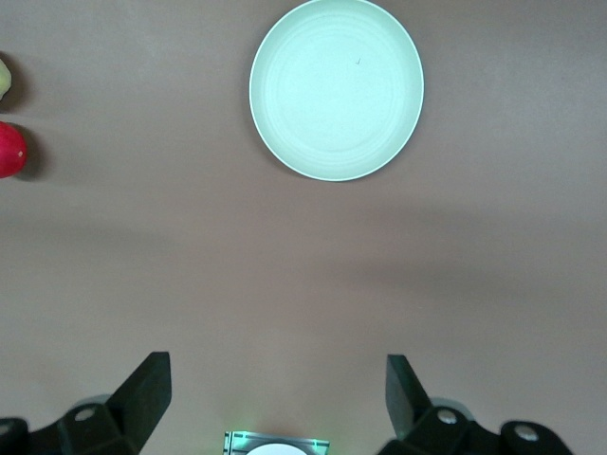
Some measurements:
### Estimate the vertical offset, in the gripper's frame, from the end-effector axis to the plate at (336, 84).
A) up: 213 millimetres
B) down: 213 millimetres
A) up: 213 millimetres

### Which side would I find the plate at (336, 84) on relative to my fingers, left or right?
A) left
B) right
B) right

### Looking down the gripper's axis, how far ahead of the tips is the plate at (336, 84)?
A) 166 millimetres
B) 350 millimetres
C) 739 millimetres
B) 350 millimetres

